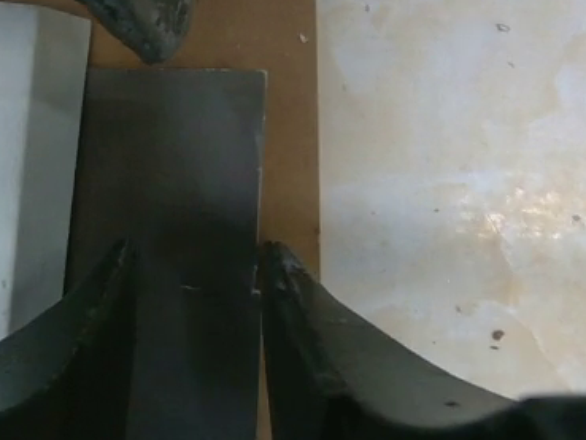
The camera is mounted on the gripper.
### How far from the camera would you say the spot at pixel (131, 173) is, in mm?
156 millimeters

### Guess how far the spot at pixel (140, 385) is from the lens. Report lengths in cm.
16.4 centimeters

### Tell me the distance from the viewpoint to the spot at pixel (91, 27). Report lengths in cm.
14.8 centimeters

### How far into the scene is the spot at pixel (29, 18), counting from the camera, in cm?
12.4 centimeters

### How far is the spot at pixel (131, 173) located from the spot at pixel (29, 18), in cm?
4.4 centimeters

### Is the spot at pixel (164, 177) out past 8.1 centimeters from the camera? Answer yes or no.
Yes

